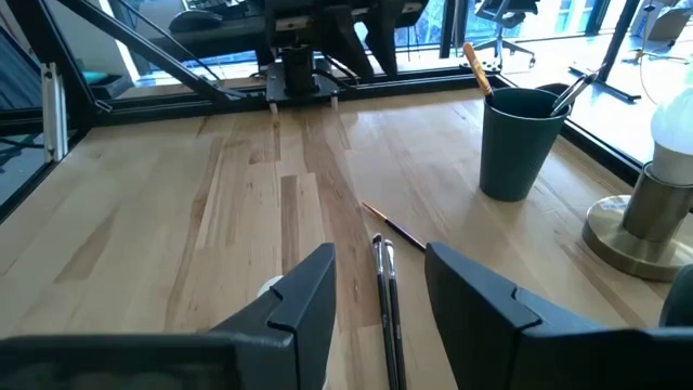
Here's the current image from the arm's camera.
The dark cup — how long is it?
From one end to the other, the dark cup is roughly 0.121 meters.

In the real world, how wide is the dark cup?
For the dark cup, the width is 0.068 meters.

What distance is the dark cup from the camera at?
Along the camera's viewing axis, the dark cup is 0.333 meters out.

